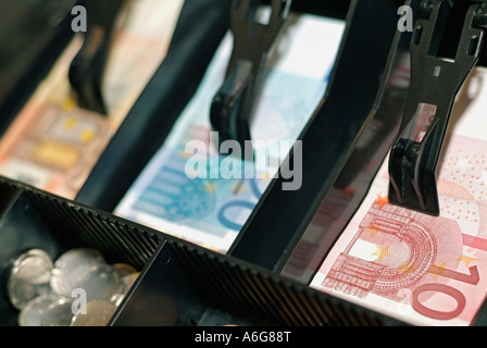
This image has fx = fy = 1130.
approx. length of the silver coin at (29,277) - 2.6cm
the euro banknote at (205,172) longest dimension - 12.2cm
